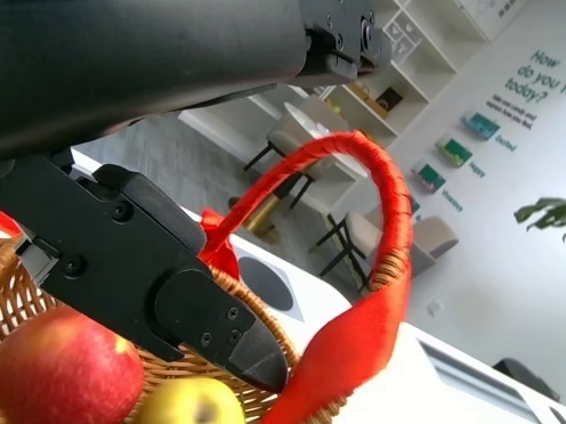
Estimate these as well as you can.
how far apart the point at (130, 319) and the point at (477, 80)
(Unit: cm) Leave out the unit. 399.2
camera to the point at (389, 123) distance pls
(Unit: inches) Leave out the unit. 163.0
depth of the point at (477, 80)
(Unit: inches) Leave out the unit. 140.7
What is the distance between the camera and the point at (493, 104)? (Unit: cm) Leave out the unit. 334.6
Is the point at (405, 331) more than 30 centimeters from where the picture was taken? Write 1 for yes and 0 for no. 1
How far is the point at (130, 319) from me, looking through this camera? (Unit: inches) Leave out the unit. 3.6
